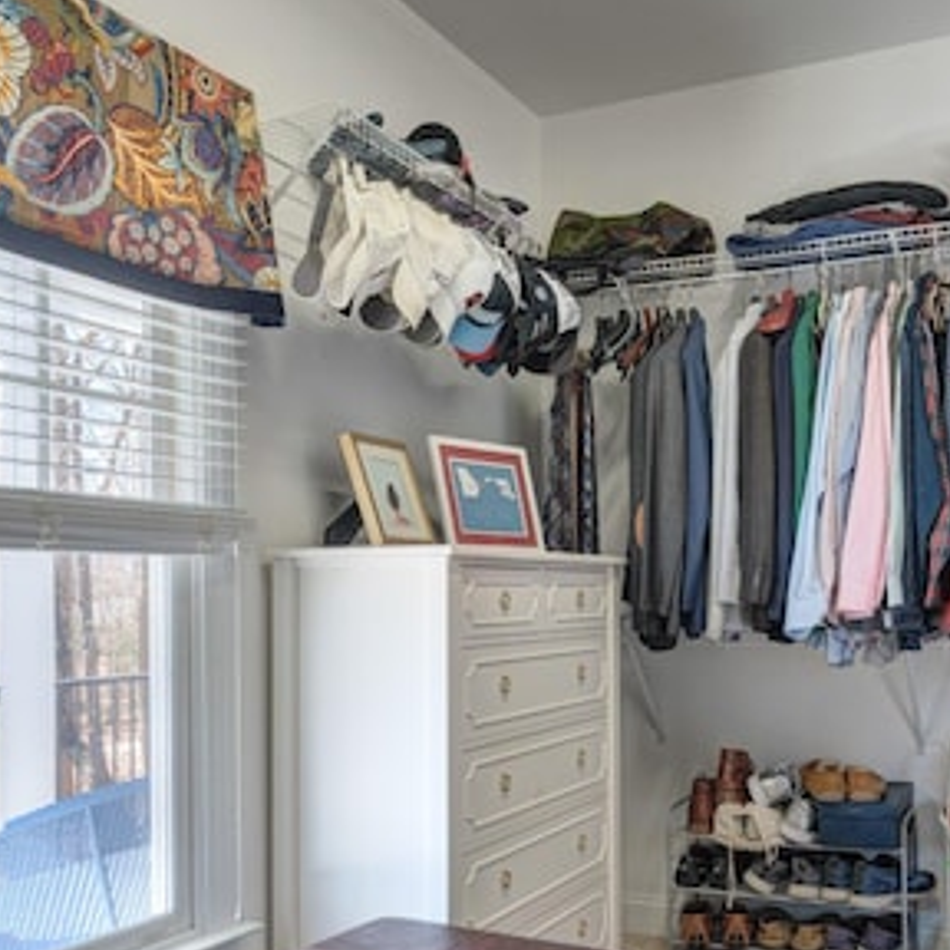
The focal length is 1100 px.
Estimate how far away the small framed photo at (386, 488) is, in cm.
241.4
